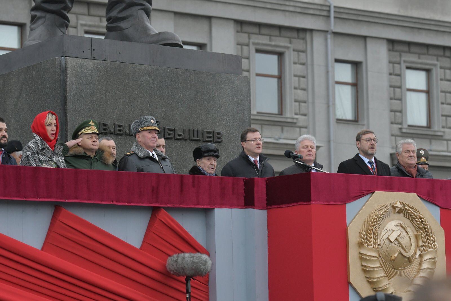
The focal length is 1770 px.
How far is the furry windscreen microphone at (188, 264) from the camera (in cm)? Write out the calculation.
Edge pixels: (165, 265), (211, 264)
True size across the line of sight: about 30.3 cm
Apparent size = sqrt((211 - 165)^2 + (265 - 264)^2) = 46 px
Depth = focal length * true size / apparent size = 1770 * 30.3 / 46 = 1165.9 cm
